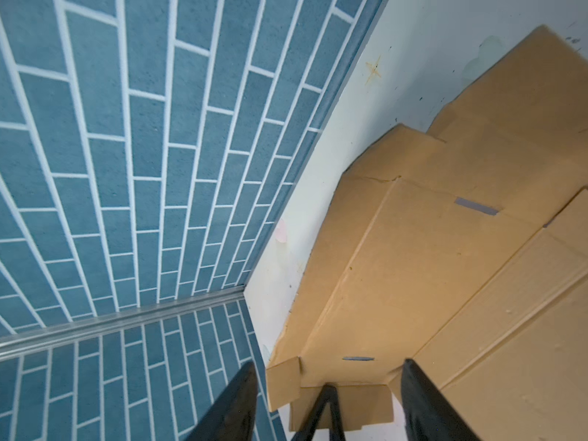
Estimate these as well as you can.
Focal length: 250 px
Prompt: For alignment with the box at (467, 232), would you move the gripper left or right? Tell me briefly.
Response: Right, as far as I can tell.

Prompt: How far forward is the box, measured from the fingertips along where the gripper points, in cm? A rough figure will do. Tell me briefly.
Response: I'd say 11 centimetres.

